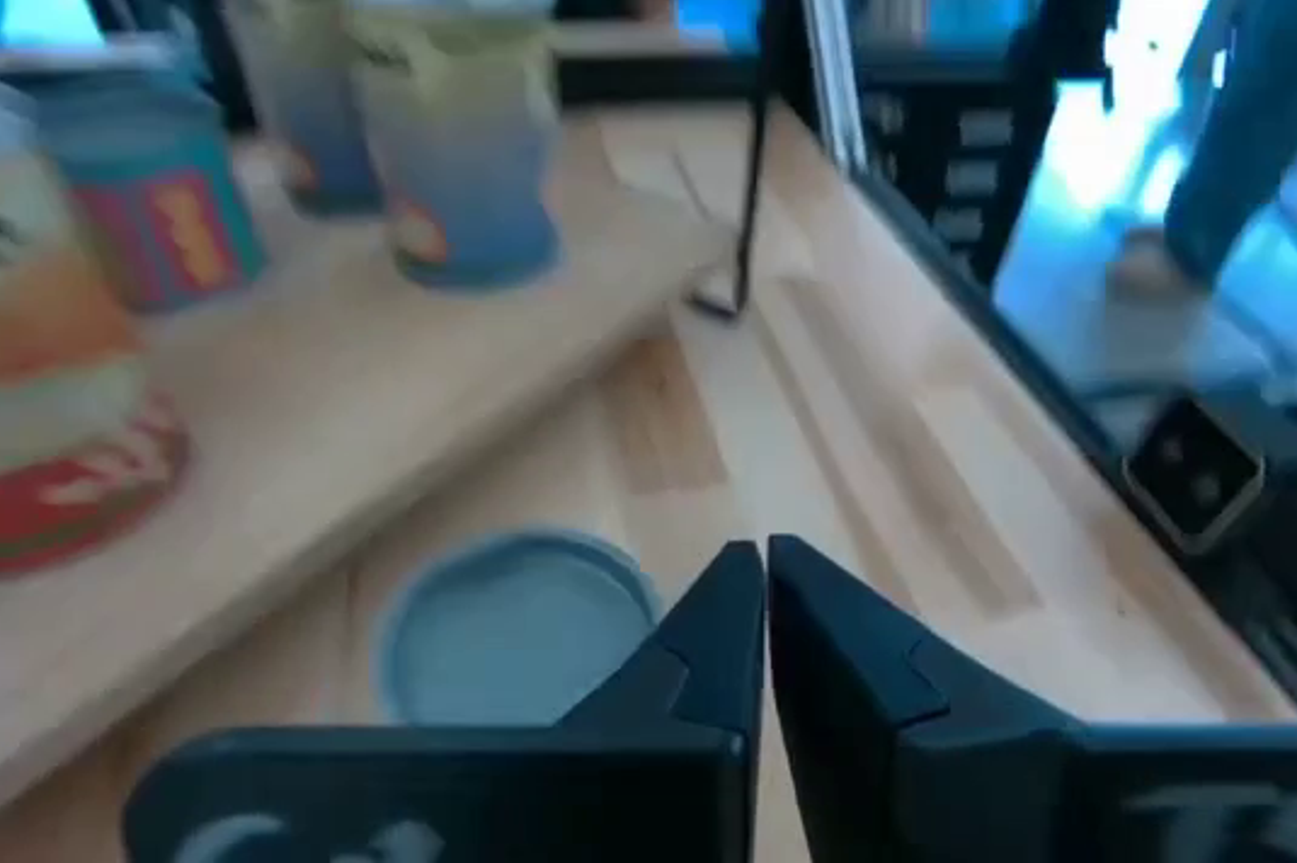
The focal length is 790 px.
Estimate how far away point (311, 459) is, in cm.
22.8
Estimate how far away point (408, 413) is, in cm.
24.5
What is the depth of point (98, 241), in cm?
25.4
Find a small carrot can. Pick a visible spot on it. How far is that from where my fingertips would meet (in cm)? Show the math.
Where the fingertips would meet: at (759, 571), depth ≈ 11.0 cm
Small carrot can: at (44, 442), depth ≈ 17.8 cm
Forward = object depth - fingertip depth = 17.8 - 11.0 = 6.8 cm
Right of the fingertips ≈ -15.7 cm
Down from the fingertips ≈ -1.7 cm
Distance = √(forward² + right² + down²) = √(6.8² + (-15.7)² + (-1.7)²) = 17.2 cm
